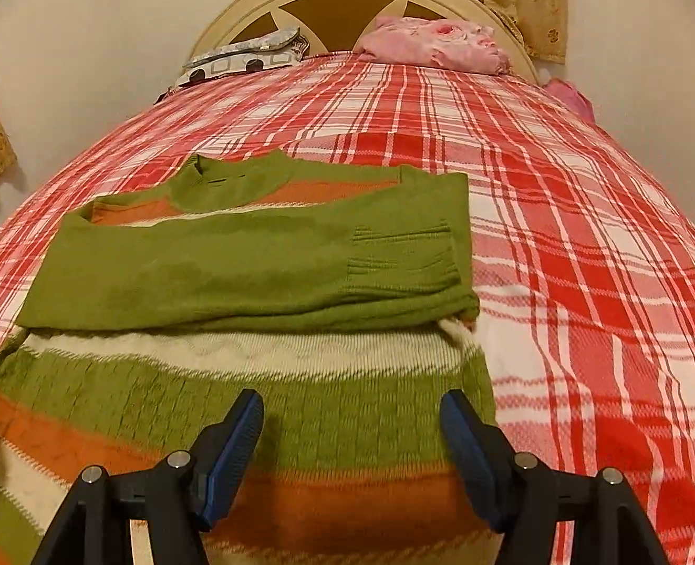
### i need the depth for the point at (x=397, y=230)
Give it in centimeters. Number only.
21.1

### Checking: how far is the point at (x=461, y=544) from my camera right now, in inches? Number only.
3.2

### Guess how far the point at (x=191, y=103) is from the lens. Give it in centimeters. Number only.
75.6

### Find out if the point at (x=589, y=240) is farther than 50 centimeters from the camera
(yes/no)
No

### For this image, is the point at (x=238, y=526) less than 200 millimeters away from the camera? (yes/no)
Yes

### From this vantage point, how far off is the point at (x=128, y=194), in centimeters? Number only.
31.4

